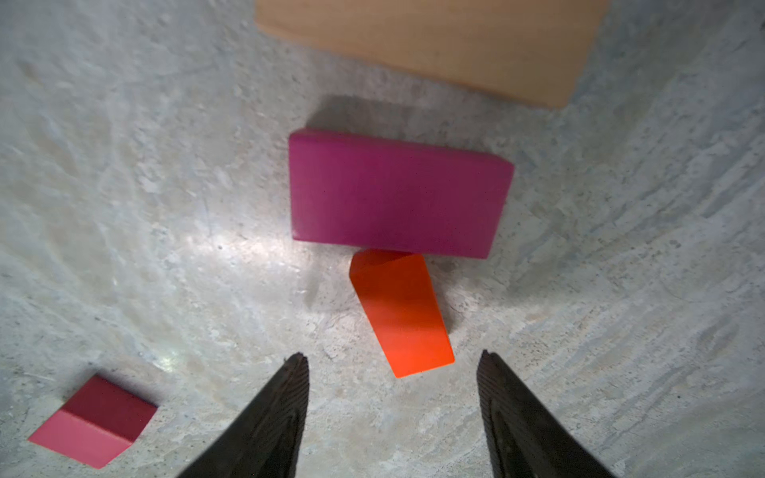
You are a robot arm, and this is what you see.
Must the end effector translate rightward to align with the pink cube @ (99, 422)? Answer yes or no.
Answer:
no
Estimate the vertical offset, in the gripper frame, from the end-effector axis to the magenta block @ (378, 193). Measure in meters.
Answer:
It's 0.06 m up.
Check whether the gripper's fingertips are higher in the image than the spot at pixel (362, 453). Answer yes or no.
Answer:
Yes.
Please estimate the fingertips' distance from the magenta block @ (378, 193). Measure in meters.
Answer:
The gap is 0.07 m.
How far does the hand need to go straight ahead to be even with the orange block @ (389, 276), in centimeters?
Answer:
Around 1 cm forward.
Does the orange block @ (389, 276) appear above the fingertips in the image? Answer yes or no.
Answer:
Yes.
